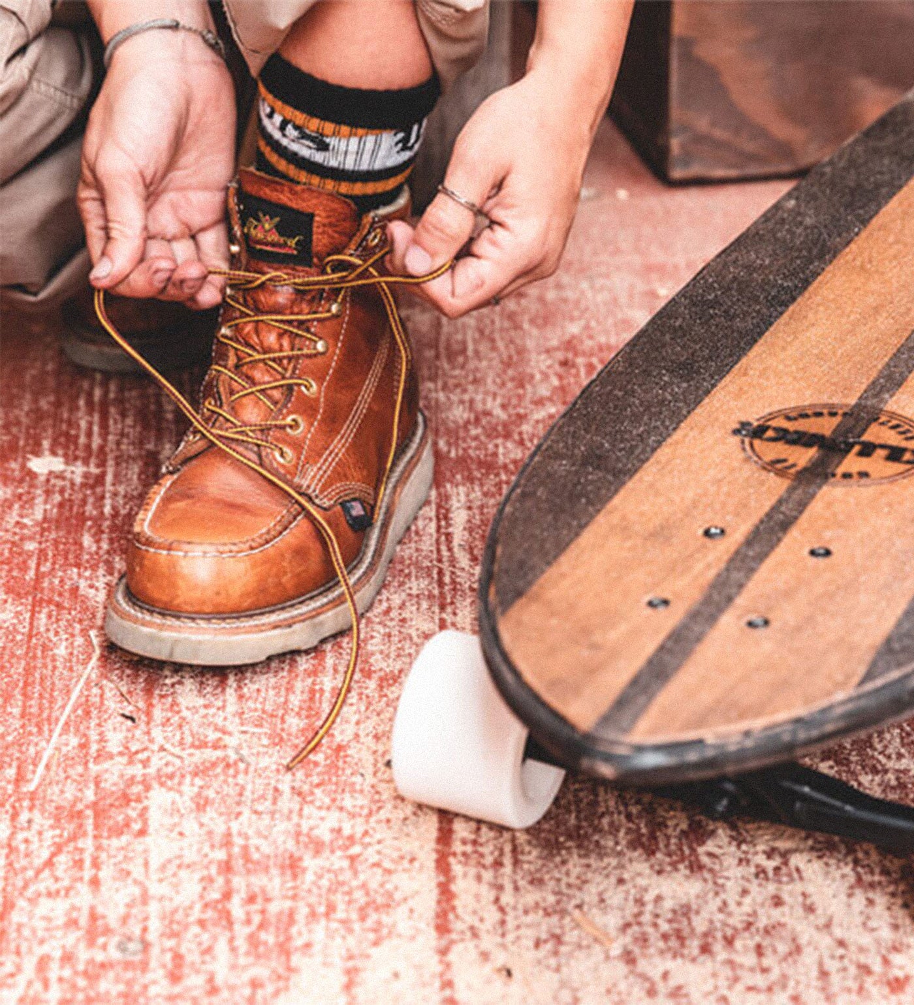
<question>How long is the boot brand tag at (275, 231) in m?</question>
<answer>Tip to tip, the boot brand tag at (275, 231) measures about 0.051 metres.</answer>
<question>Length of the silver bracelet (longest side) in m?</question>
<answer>The estimated length of the silver bracelet is 0.063 metres.</answer>
